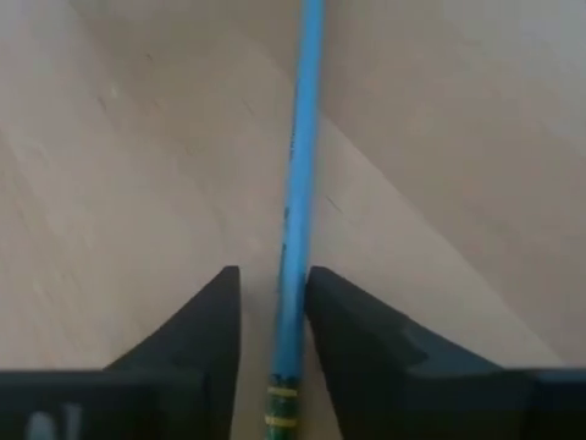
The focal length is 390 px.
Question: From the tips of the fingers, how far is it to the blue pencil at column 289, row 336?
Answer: 15 millimetres

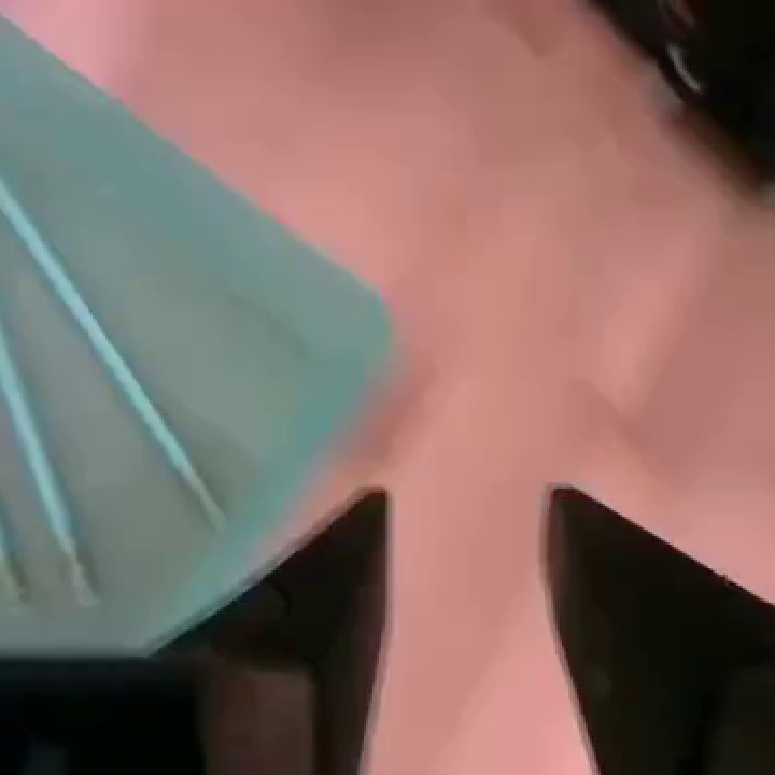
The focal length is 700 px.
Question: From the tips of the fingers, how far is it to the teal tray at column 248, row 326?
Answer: 197 millimetres

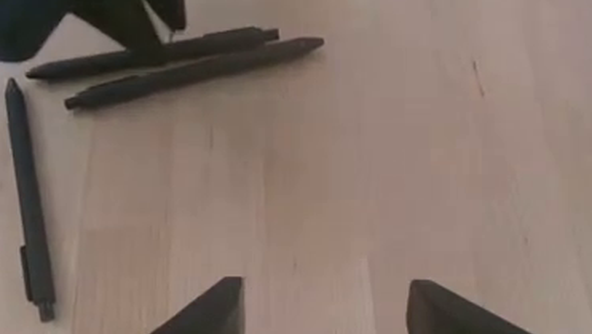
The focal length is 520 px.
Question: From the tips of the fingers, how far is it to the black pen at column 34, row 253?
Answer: 195 millimetres

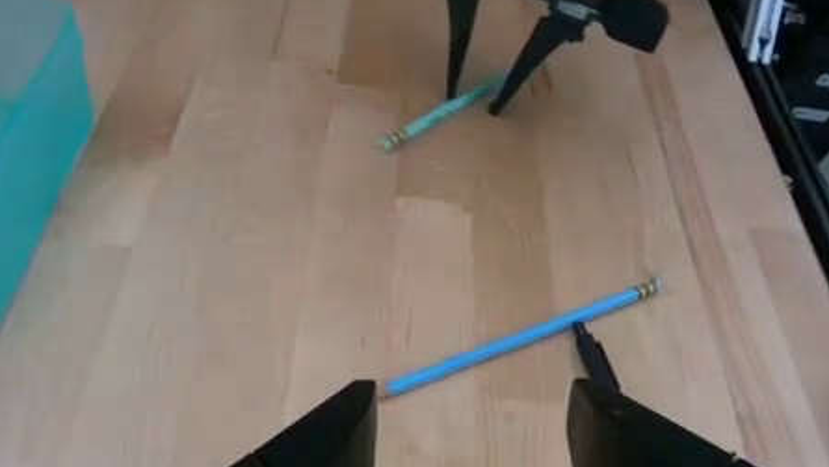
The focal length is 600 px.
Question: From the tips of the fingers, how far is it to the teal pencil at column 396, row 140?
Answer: 319 millimetres

